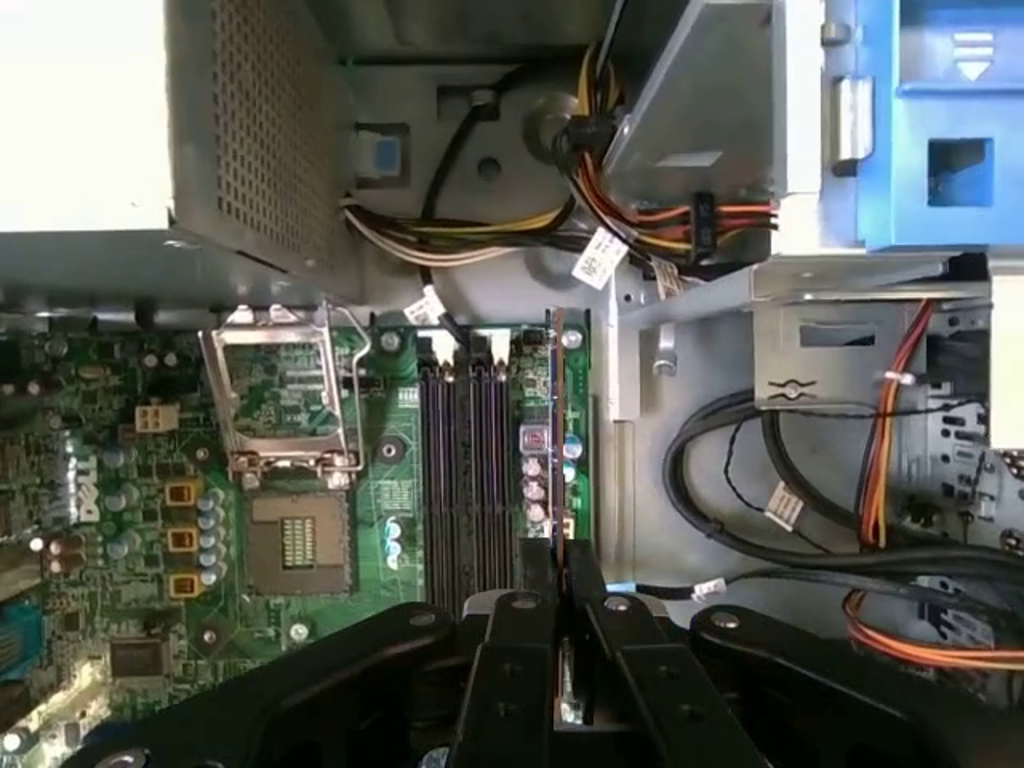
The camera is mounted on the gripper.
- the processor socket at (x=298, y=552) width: 4.1 cm.
